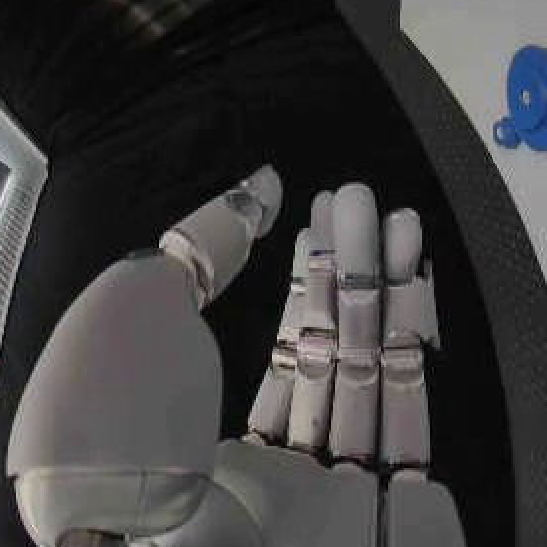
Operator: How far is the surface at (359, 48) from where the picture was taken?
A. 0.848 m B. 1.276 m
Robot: A
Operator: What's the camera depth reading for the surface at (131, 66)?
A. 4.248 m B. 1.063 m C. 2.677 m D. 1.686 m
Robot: B
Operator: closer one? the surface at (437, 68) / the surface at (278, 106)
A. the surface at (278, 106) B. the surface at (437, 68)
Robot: B
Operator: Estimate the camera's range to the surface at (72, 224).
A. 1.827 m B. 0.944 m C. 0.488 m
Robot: B
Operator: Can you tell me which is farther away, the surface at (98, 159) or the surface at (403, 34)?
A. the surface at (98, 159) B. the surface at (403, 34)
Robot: A
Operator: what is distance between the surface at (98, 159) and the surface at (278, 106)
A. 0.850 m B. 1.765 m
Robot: A
